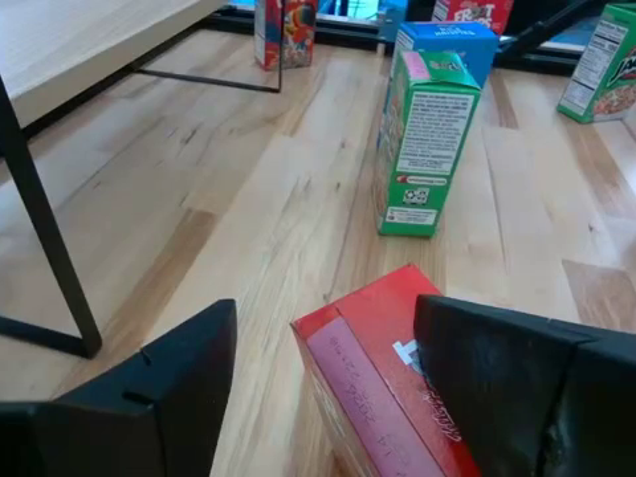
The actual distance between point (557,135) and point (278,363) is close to 45 centimetres.
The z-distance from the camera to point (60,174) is 37 centimetres.
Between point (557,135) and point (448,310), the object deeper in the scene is point (557,135).
